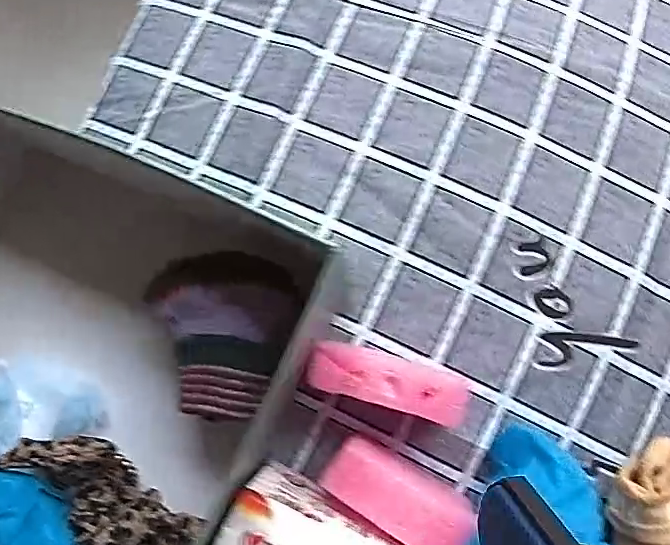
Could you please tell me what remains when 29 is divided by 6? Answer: The remainder is 5, because 6 times 4 is 24.
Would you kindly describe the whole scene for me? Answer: An open, box-like container with a pale interior sits on a checked surface, holding a striped knitted-looking item and some bunched-up fabric. Beside it are two pink blocks, a blue item, a tan item and a printed packet or box. Some dark, curved lettering is also visible on the surface.
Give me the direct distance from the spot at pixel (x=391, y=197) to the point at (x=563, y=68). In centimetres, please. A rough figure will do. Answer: 13
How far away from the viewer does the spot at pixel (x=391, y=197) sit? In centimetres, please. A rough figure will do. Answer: 32
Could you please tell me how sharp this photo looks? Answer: Somewhat soft and blurry.
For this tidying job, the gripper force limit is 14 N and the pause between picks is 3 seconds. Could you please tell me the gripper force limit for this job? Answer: The gripper force limit is 14 N.
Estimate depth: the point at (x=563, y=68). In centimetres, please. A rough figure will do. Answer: 32
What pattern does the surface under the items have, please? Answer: A grey and white checked pattern.
